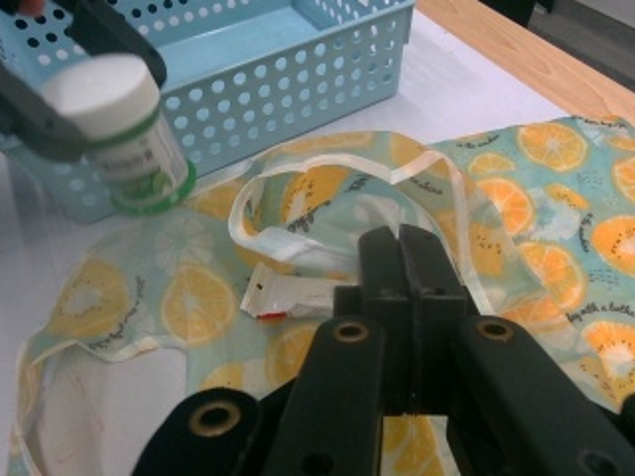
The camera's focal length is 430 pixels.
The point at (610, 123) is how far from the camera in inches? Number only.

12.7

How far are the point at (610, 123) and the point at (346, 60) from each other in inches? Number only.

8.5

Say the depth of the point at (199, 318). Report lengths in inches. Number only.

9.7

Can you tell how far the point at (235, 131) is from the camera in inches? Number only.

12.3

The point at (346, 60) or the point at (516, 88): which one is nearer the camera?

point at (346, 60)

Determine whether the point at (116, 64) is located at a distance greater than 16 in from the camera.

no

